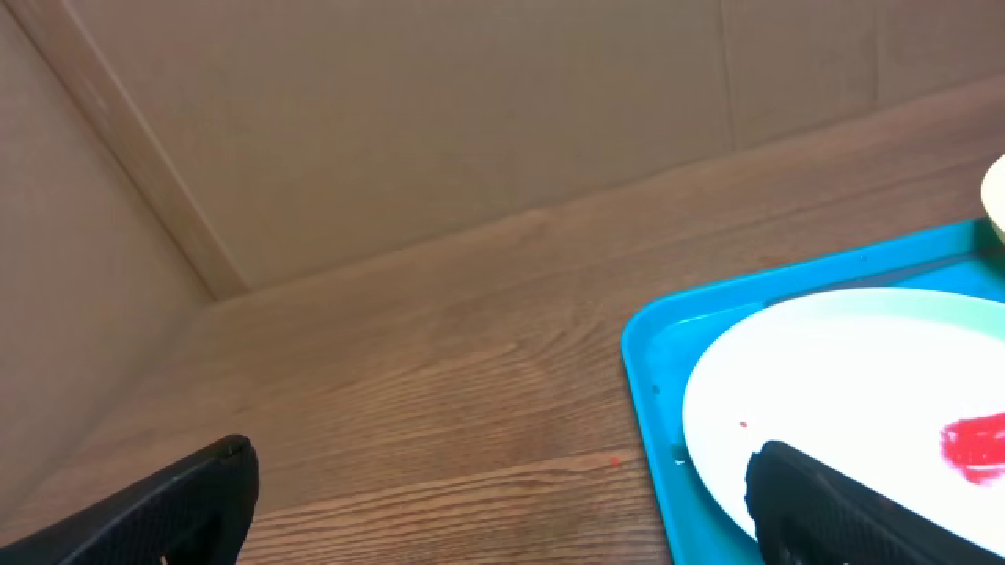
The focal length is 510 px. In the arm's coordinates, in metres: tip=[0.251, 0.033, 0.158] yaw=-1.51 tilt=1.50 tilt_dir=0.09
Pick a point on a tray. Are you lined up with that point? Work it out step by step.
Tray: at (947, 258)
Where the gripper would land if lowered straight down: below the image
Gap right in the image ≈ 0.248 m
Gap up in the image ≈ 0.224 m
Image right, in the arm's axes = (cos(yaw), sin(yaw)) = (cos(-1.51), sin(-1.51)) = (0.061, -0.998)
Image up, in the arm's axes = (-sin(yaw), cos(yaw)) = (0.998, 0.061)
Move = gap right × image right + gap up × image up = 0.248 × (0.061, -0.998) + 0.224 × (0.998, 0.061) = (0.239, -0.234) m
Target = tip + move = (0.251, 0.033) + (0.239, -0.234) = (0.490, -0.201) m
Length of the move = √(0.239² + (-0.234)²) = 0.334 m
Lined up (within 0.02 m)? 0.334 ≥ 0.02, so no
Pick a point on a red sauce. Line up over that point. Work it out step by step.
Red sauce: at (971, 437)
Where the gripper would land if lowered straight down: below the image
Gap right in the image ≈ 0.169 m
Gap up in the image ≈ 0.096 m
Image right, in the arm's axes = (cos(yaw), sin(yaw)) = (cos(-1.51), sin(-1.51)) = (0.061, -0.998)
Image up, in the arm's axes = (-sin(yaw), cos(yaw)) = (0.998, 0.061)
Move = gap right × image right + gap up × image up = 0.169 × (0.061, -0.998) + 0.096 × (0.998, 0.061) = (0.106, -0.163) m
Target = tip + move = (0.251, 0.033) + (0.106, -0.163) = (0.357, -0.130) m
Length of the move = √(0.106² + (-0.163)²) = 0.194 m
Lined up already (within 0.02 m)? 0.194 ≥ 0.02, so no
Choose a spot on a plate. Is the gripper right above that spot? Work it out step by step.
Plate: at (856, 374)
Where the gripper would land if lowered straight down: below the image
Gap right in the image ≈ 0.148 m
Gap up in the image ≈ 0.145 m
Image right, in the arm's axes = (cos(yaw), sin(yaw)) = (cos(-1.51), sin(-1.51)) = (0.061, -0.998)
Image up, in the arm's axes = (-sin(yaw), cos(yaw)) = (0.998, 0.061)
Move = gap right × image right + gap up × image up = 0.148 × (0.061, -0.998) + 0.145 × (0.998, 0.061) = (0.154, -0.139) m
Target = tip + move = (0.251, 0.033) + (0.154, -0.139) = (0.405, -0.106) m
Length of the move = √(0.154² + (-0.139)²) = 0.207 m
Lined up (within 0.02 m)? 0.207 ≥ 0.02, so no
